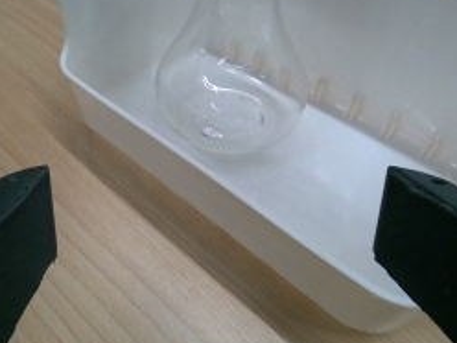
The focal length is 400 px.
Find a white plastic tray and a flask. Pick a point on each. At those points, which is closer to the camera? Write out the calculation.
White plastic tray: at (439, 94), depth: about 21.7 cm
Flask: at (231, 76), depth: about 24.0 cm
Compare the depths: 21.7 < 24.0
Closer to the camera: white plastic tray
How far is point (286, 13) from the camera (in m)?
0.259
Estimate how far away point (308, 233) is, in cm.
20.9
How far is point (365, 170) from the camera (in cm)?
23.5
